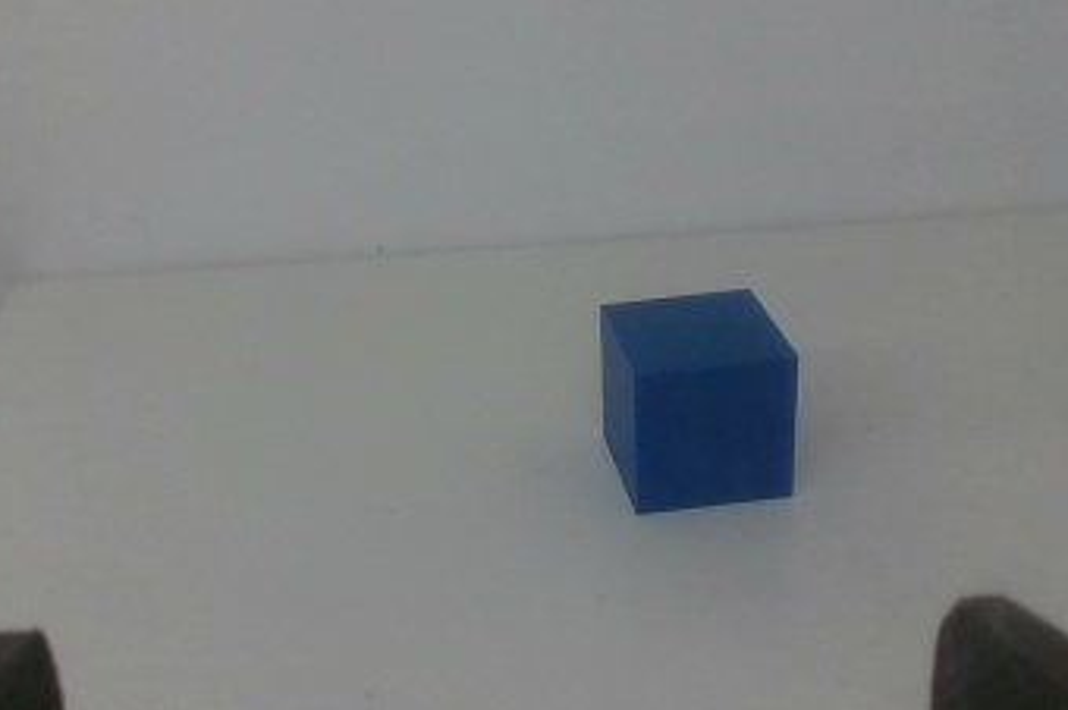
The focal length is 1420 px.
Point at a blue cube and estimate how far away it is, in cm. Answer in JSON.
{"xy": [698, 353], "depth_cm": 42.7}
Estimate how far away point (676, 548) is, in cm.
43.1
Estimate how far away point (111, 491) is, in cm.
48.7
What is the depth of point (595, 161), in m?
0.636
